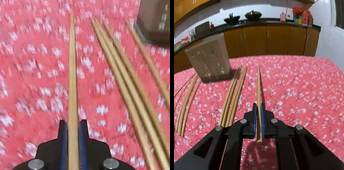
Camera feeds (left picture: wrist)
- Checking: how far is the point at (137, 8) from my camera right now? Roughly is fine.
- 13 inches.
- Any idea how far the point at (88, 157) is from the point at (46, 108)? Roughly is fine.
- 4 inches.
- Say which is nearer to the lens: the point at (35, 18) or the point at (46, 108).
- The point at (46, 108).
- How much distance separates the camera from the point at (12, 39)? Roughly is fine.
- 10 inches.
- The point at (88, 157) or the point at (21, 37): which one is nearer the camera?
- The point at (88, 157).
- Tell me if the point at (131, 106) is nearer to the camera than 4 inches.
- No.
